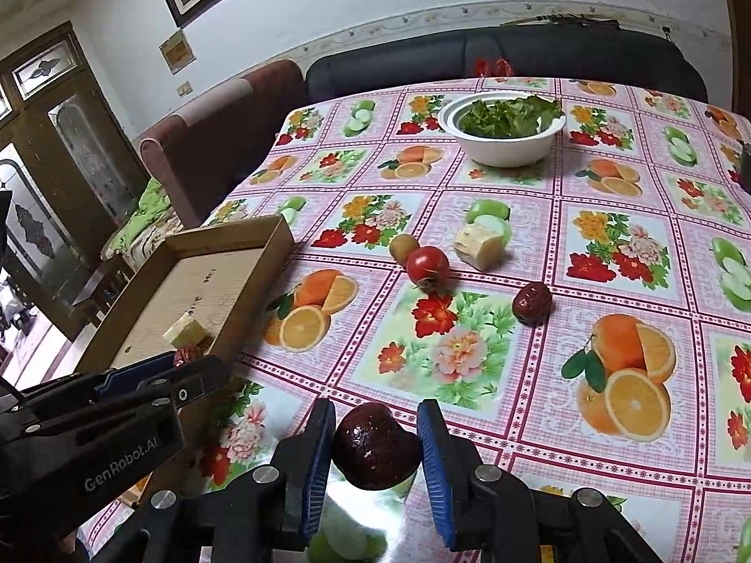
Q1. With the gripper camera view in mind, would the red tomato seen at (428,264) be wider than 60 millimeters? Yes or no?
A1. No

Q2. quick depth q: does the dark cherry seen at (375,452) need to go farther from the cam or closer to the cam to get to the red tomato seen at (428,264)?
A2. Farther

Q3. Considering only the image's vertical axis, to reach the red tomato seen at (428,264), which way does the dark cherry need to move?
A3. Up

